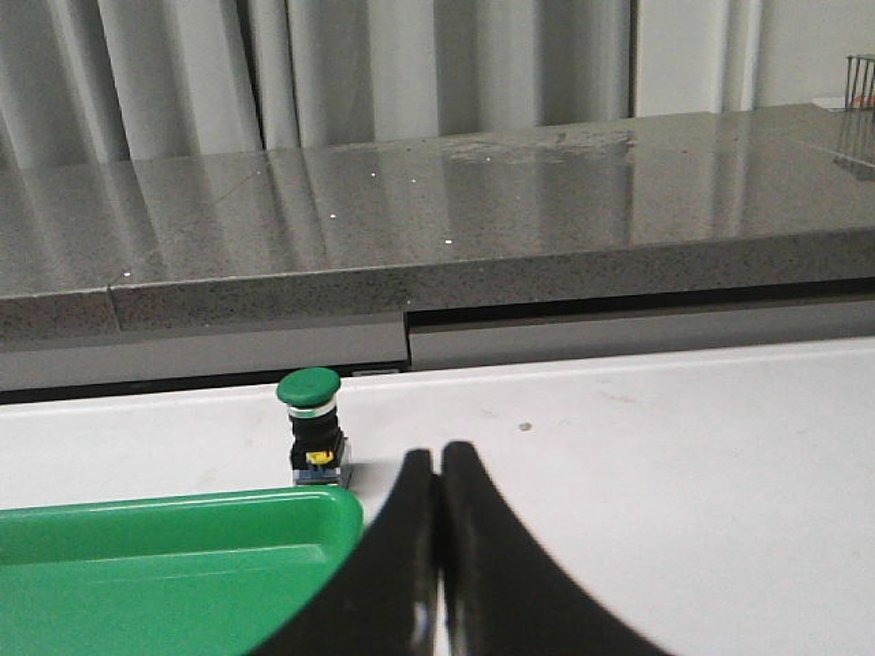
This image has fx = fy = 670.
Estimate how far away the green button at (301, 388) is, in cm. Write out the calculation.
Physical size ≈ 3.6 cm
Edge pixels: (278, 388), (338, 388)
Size in pixels = 338 − 278 = 60 px
Distance = focal length × physical size / size in pixels = 670 × 3.6 / 60 = 40.2 cm
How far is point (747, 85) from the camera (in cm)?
104.7
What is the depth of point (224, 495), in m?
0.391
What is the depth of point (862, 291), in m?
0.541
